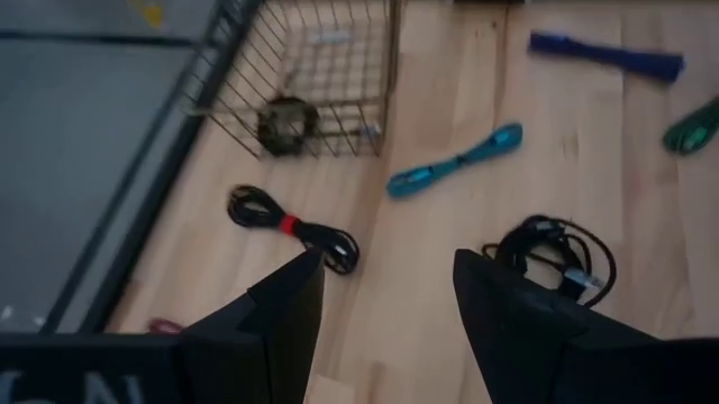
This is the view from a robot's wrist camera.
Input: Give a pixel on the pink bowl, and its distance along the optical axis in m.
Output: not in the image
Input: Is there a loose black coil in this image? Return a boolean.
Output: true
